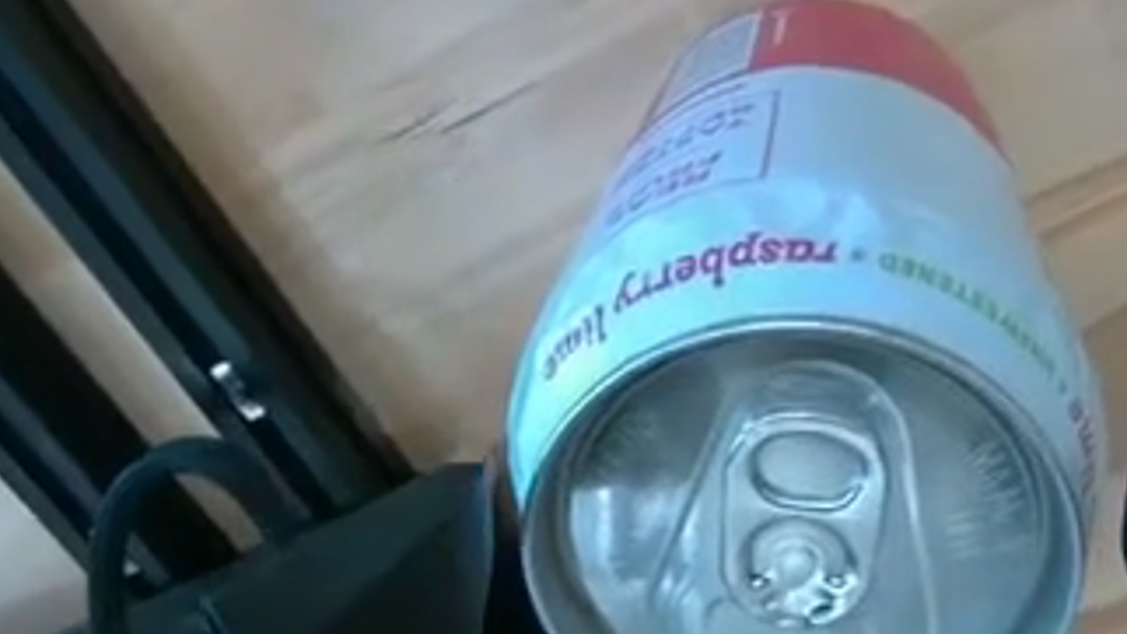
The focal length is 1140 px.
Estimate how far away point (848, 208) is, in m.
0.102
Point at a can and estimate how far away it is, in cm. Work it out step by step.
Pixel: (803, 443)
Edge pixels: (521, 505), (1056, 295)
Apparent size = sqrt((1056 - 521)^2 + (505 - 295)^2) = 575 px
Real size: about 5.2 cm
Distance from the camera = focal length * real size / apparent size = 1140 * 5.2 / 575 = 10.3 cm
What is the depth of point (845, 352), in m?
0.098
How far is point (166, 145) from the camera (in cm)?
23.0
